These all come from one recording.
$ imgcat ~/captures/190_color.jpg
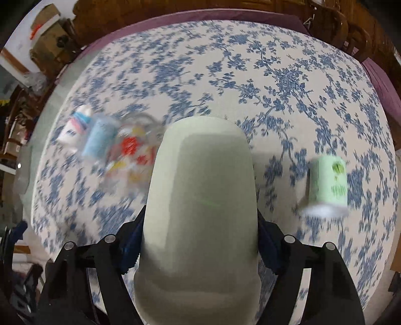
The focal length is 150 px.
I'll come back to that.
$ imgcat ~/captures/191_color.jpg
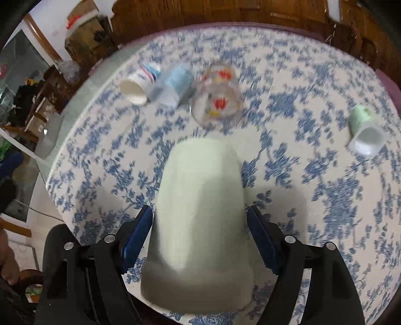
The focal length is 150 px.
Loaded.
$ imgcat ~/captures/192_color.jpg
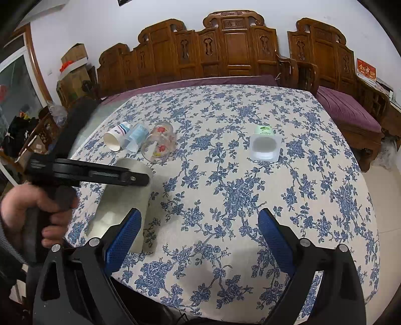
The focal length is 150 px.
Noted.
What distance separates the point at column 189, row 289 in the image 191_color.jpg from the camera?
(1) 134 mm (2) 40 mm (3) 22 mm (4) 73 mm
4

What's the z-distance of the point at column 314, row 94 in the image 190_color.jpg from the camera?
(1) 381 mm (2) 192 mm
2

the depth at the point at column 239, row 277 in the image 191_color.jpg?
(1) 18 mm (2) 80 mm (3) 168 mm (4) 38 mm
2

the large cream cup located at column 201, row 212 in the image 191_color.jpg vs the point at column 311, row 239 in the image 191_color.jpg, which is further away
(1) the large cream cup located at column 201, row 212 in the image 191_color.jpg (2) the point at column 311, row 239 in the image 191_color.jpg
2

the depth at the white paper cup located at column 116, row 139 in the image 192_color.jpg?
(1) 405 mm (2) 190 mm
1

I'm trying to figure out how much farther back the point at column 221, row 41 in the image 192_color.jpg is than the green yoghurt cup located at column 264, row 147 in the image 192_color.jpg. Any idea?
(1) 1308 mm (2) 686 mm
2

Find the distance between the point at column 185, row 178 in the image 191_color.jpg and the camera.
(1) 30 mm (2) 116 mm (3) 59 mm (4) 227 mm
2

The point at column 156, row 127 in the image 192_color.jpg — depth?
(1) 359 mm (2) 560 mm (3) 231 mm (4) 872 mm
1

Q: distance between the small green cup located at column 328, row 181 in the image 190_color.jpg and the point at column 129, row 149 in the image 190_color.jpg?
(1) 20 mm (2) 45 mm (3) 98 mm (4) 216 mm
4

